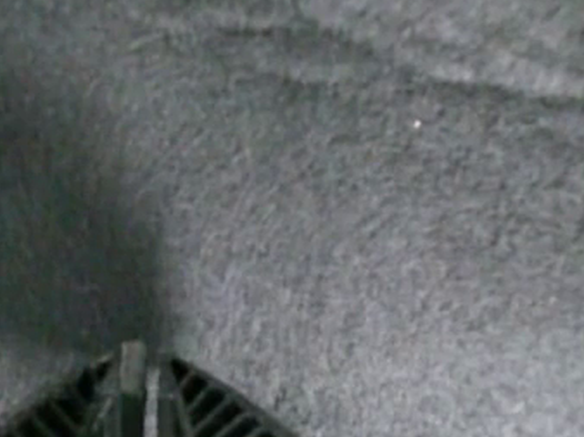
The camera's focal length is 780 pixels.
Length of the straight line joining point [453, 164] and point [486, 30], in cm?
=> They're about 2.0 centimetres apart.
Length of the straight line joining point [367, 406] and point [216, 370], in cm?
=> They're about 2.5 centimetres apart.
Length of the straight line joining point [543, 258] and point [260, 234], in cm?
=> They're about 4.5 centimetres apart.
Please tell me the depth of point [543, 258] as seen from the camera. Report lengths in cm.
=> 13.0 centimetres from the camera.
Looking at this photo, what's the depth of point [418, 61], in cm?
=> 12.4 centimetres from the camera.
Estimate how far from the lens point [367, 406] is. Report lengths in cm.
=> The depth is 13.0 centimetres.
